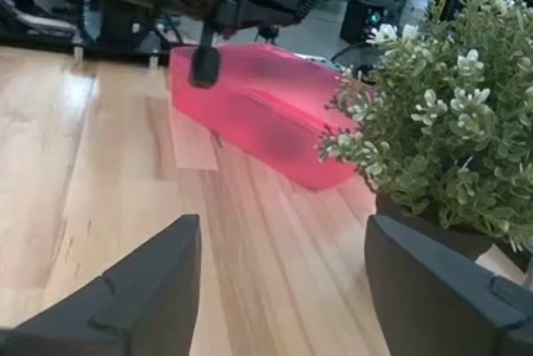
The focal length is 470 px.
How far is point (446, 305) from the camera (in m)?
0.073
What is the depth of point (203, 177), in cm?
45.1
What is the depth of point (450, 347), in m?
0.072
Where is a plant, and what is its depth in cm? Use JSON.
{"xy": [501, 142], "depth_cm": 23.1}
